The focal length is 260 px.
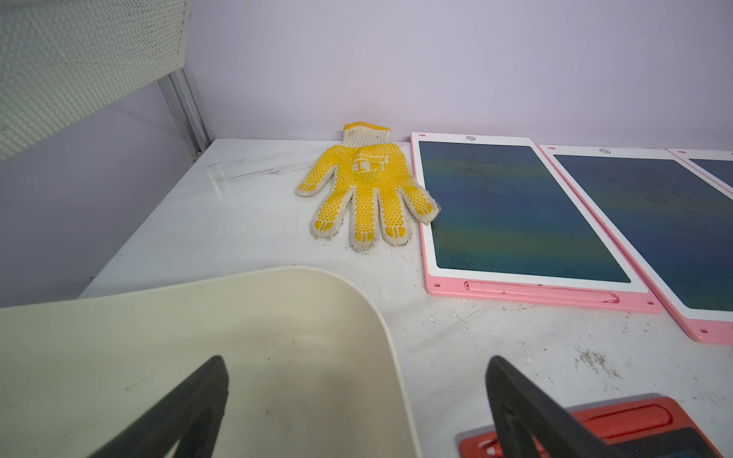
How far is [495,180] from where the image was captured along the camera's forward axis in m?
0.331

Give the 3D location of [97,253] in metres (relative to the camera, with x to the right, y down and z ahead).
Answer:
(-0.267, 0.027, 0.259)

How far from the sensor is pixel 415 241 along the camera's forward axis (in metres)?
0.261

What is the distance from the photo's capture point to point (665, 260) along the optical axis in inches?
9.45

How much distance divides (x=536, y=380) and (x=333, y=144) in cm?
36.2

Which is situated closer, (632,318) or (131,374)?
(131,374)

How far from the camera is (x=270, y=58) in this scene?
0.375 meters

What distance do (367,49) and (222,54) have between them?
0.211 metres

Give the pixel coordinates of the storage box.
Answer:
(237, 313)

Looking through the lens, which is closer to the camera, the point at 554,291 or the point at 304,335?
the point at 304,335

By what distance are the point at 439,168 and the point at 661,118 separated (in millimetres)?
380

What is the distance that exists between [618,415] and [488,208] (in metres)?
0.186

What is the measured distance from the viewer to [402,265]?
24.1cm

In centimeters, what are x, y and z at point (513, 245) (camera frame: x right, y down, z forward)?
(15.0, 1.8, 25.3)

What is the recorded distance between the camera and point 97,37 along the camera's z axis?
4.81 inches

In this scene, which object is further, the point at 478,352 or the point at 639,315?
the point at 639,315

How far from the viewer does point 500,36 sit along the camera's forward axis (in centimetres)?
34.7

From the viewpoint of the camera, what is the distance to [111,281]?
0.231m
